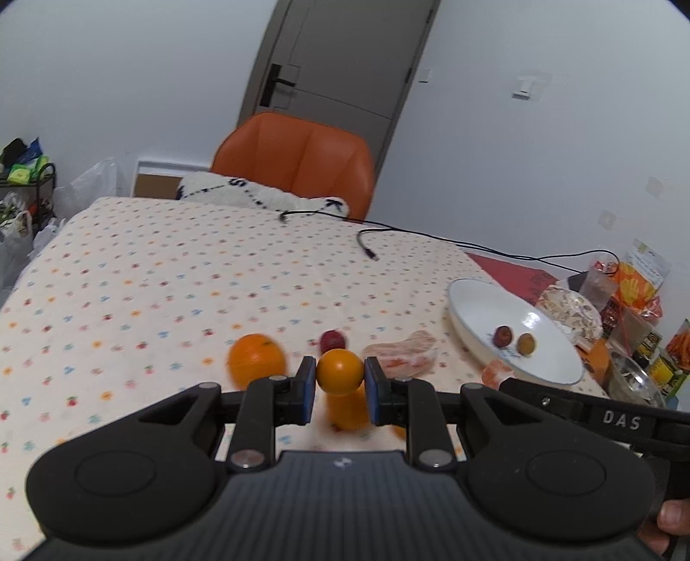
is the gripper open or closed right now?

it's partly open, with its fingertips on either side of a round thing.

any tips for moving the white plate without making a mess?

keep it level, lift it slowly

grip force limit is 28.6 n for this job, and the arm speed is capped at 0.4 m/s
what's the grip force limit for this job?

28.6 n

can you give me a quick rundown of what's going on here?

a black gripper is reaching over a table with a spotted cloth, and there are some fruit-like items and a white plate on it. a brownish-orange chair sits at the far side, with a grey door behind it. packets and other clutter are off to the right.

The larger orange located at (257,359) is how far from the camera?

19.4cm

